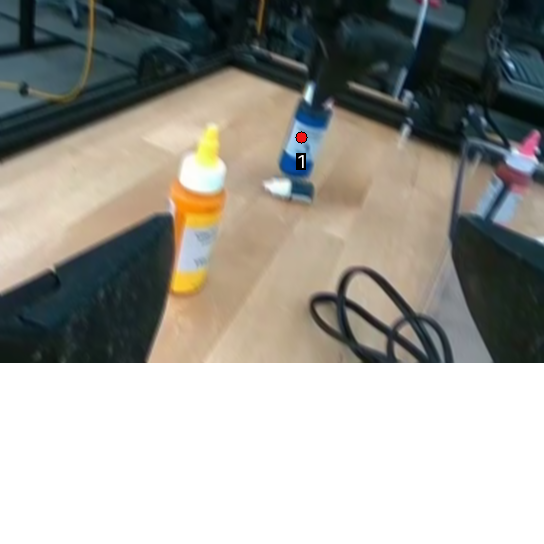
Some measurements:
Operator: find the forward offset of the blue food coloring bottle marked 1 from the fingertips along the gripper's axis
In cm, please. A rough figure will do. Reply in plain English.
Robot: Depth-wise, along the approach, the blue food coloring bottle marked 1 lies in front of the fingers by 35 cm.
